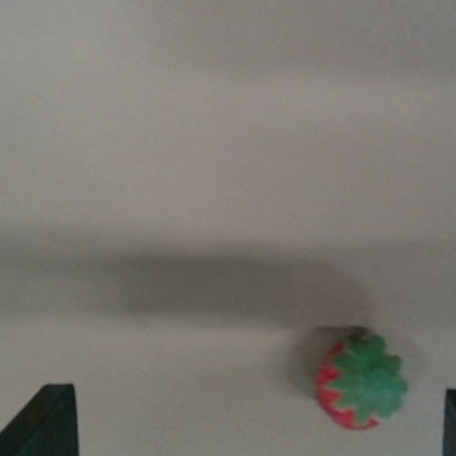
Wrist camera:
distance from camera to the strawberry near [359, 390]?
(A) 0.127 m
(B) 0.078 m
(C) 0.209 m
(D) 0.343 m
C
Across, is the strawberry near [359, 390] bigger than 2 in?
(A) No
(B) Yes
A
